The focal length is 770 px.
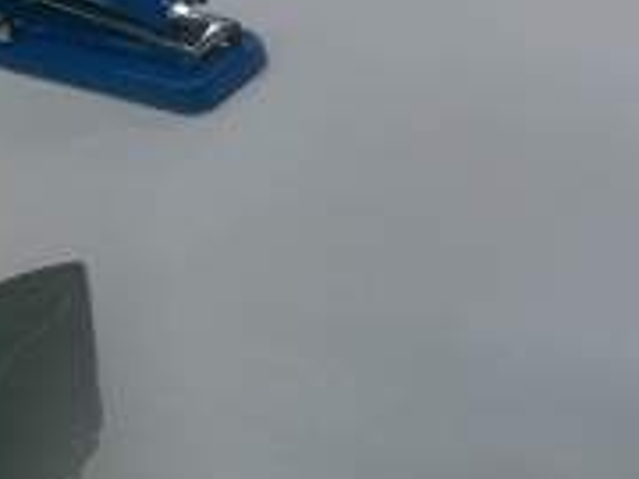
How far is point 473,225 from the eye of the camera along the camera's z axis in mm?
222

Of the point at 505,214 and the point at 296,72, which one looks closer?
the point at 505,214

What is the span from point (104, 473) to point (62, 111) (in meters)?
0.152

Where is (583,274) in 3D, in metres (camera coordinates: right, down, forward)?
(0.072, 0.010, 0.205)

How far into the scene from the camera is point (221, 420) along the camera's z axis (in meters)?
0.177

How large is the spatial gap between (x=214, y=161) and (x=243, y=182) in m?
0.016

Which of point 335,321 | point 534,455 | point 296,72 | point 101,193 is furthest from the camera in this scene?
point 296,72

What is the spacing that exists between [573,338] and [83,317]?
0.135m

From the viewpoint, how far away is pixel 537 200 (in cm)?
22.9

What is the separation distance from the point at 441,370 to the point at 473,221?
2.22 inches

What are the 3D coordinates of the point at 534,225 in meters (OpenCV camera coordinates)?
(0.063, -0.004, 0.221)

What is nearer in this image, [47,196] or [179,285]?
[179,285]

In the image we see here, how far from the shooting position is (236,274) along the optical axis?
212 millimetres

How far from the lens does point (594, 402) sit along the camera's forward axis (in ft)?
0.570

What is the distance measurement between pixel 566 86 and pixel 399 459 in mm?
169

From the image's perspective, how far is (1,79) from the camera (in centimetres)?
29.7

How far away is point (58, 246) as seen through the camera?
0.224m

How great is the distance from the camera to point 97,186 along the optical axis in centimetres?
24.5

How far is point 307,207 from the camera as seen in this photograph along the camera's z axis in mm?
232

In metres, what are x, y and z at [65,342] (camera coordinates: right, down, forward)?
(-0.027, 0.011, 0.084)

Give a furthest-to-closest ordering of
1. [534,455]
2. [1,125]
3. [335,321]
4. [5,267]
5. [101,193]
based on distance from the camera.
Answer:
[1,125] → [101,193] → [5,267] → [335,321] → [534,455]

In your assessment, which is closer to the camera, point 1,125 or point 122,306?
point 122,306

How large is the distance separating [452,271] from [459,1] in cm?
17.1
